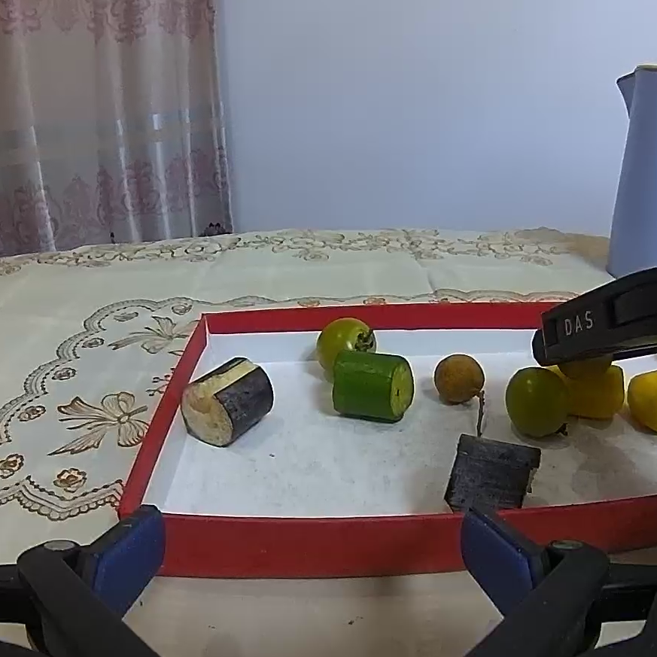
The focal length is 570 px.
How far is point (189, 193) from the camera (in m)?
1.32
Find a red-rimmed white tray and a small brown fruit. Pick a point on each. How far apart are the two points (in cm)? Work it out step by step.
Red-rimmed white tray: at (305, 544), depth ≈ 18.7 cm
Small brown fruit: at (459, 378), depth ≈ 29.3 cm
Gap across the image ≈ 9.8 cm
Depth gap = 29.3 - 18.7 = 10.6 cm
Total distance = √(gap across the image² + depth gap²) = √(9.8² + 10.6²) = 14.4 cm
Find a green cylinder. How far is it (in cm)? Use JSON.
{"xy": [372, 386], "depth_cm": 27.4}
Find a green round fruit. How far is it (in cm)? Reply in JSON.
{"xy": [536, 401], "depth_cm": 25.5}
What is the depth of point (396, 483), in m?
0.24
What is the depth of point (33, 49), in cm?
79.6
